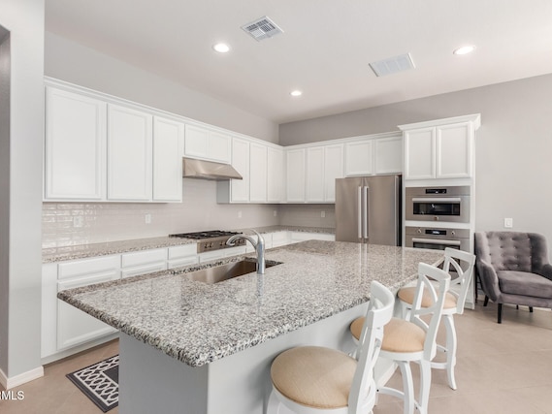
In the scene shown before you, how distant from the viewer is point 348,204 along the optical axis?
459cm

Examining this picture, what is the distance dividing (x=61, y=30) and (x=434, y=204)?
15.3 ft

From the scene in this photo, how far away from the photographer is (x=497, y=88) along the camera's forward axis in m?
4.13

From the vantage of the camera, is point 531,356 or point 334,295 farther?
point 531,356

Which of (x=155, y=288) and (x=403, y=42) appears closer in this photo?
(x=155, y=288)

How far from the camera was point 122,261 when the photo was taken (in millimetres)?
2746

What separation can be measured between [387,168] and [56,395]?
452 centimetres

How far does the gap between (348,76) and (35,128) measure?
3365 millimetres

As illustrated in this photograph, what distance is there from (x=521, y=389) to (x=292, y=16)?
3.46 m

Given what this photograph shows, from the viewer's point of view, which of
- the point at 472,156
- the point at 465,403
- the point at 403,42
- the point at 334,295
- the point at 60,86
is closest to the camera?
the point at 334,295

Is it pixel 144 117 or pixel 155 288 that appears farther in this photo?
pixel 144 117

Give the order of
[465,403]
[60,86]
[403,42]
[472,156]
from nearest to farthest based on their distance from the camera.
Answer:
[465,403]
[60,86]
[403,42]
[472,156]

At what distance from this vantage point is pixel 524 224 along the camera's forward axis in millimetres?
4008

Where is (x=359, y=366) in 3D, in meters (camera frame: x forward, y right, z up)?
(1.03, 0.29, -0.55)

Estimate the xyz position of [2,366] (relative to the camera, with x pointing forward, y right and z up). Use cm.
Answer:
(215, -207, -120)

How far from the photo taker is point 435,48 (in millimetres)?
3142

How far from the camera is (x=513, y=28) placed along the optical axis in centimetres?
279

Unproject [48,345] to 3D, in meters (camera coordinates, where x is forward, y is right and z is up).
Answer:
(2.28, -1.82, -1.11)

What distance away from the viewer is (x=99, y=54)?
3.19 m

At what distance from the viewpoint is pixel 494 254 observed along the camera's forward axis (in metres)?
3.93

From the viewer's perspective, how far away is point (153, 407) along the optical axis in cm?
124

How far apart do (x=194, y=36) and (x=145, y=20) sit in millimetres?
451

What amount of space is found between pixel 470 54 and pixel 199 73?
312 cm
